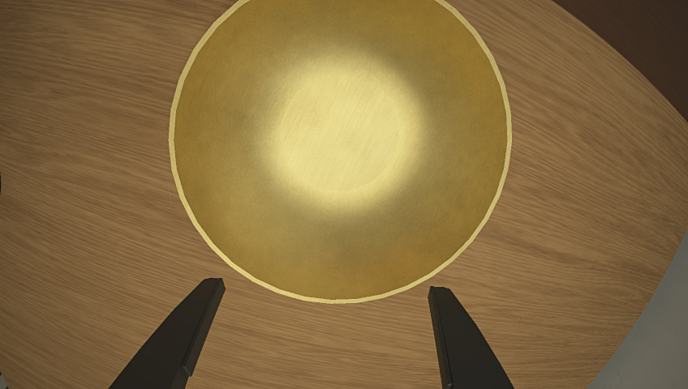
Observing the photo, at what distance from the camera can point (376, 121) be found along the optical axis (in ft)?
0.698

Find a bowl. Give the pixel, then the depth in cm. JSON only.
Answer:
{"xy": [340, 143], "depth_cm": 21.6}

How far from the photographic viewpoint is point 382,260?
212 millimetres

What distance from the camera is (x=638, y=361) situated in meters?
0.326

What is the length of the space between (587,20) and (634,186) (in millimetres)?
1313

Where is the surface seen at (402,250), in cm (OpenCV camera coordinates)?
(3.7, 3.6, 21.1)

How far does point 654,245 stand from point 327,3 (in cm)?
42.8

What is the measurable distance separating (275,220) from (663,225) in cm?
42.4

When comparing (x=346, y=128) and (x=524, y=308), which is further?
(x=524, y=308)

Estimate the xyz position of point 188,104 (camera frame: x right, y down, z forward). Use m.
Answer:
(-0.080, -0.046, 0.159)

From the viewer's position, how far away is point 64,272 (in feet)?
0.775

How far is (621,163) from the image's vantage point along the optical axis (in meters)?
0.242

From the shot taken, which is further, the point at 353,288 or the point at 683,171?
the point at 683,171

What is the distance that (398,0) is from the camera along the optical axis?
15.4cm

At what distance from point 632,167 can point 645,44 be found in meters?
1.627

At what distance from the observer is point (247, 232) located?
0.198 metres

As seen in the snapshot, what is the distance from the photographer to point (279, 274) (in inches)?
7.73

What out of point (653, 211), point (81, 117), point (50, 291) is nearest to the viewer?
point (81, 117)
